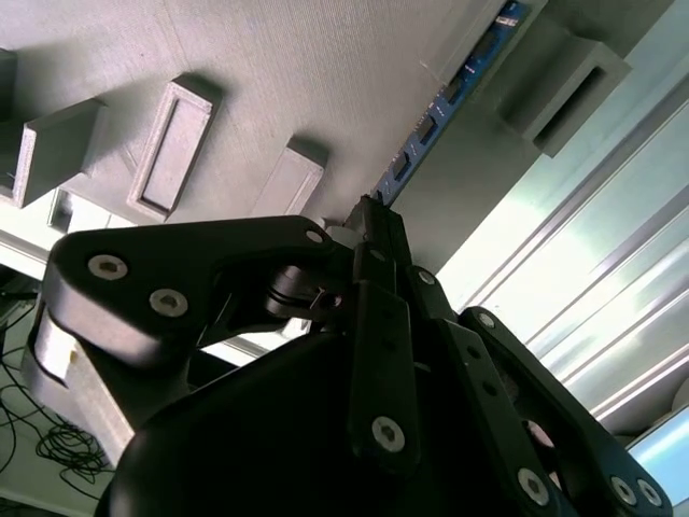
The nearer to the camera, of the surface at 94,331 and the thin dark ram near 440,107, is the surface at 94,331.
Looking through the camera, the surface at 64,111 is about 15.1 centimetres away.
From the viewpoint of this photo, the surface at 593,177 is 18.2 centimetres away.
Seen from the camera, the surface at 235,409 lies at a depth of 6.4 centimetres.
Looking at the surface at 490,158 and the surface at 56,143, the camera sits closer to the surface at 56,143.
